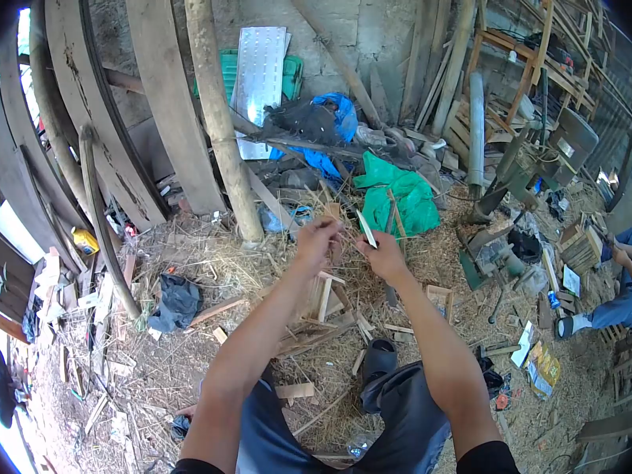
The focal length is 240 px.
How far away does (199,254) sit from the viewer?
3.102 feet

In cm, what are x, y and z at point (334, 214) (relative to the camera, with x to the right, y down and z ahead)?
(6.9, -8.4, 90.0)

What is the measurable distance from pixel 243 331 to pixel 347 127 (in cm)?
102.4

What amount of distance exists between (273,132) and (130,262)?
0.85 meters

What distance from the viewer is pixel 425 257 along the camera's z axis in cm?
87.8

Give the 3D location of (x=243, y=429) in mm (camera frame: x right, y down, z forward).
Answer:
(-112, 296, 276)

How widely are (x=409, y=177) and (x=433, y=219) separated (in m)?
0.19

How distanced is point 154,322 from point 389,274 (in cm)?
87.4

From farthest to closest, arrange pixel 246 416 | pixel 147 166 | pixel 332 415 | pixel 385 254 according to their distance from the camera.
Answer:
1. pixel 147 166
2. pixel 332 415
3. pixel 385 254
4. pixel 246 416

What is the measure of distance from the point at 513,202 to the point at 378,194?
3.413 feet

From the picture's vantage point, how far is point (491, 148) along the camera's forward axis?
120.7 centimetres

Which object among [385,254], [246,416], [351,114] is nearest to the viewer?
[246,416]

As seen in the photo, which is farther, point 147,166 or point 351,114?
point 351,114

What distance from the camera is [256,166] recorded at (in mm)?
1090

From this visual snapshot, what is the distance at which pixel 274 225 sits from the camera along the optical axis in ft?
3.14

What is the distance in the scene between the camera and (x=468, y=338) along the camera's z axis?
73.6 centimetres

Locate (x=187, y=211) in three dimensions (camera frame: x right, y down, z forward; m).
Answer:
(-0.617, -0.126, 1.047)

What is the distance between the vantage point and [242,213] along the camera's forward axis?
0.83 m

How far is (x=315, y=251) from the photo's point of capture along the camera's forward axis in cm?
40.7

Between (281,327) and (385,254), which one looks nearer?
(281,327)

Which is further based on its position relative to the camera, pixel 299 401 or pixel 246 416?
pixel 299 401

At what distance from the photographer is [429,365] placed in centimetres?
28.2

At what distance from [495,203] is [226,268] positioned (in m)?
1.04
